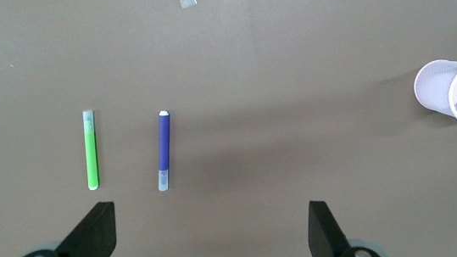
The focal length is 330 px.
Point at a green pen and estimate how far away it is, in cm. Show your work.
Pixel: (88, 114)
Endpoints: (88, 110), (93, 189)
Apparent size = sqrt((93 - 88)**2 + (189 - 110)**2) = 79 px
True size ~ 13.4 cm
Distance = focal length * true size / apparent size = 330 * 13.4 / 79 = 56.0 cm
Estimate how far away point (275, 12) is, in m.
0.509
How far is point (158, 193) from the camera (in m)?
0.548
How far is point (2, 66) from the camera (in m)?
0.526
